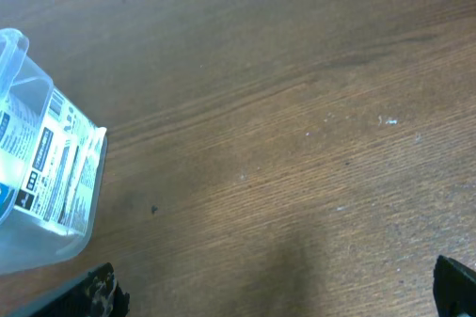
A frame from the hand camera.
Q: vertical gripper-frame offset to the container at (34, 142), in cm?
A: 1.0 cm up
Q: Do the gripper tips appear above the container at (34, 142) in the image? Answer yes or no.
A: no
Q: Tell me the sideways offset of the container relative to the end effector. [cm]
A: 13.6 cm left
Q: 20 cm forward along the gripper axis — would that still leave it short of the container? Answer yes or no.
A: no
